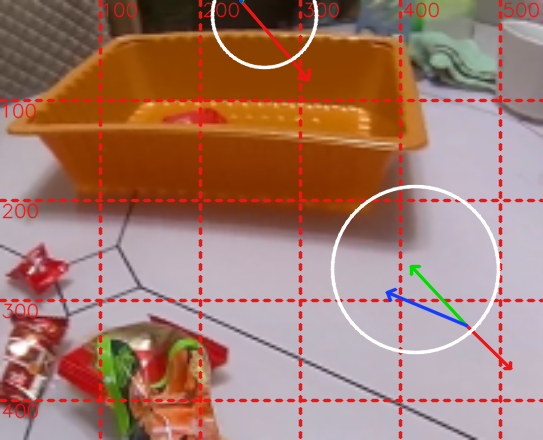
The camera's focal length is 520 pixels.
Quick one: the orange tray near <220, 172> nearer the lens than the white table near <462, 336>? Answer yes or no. no
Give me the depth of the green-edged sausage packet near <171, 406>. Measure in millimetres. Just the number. 136
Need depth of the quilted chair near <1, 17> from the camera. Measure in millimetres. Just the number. 992
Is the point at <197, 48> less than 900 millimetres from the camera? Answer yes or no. yes
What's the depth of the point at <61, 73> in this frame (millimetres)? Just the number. 1109
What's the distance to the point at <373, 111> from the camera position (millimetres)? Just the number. 468
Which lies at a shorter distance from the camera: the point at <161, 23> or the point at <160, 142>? point at <160, 142>
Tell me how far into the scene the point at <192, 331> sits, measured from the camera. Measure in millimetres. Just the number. 274
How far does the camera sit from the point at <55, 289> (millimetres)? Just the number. 302
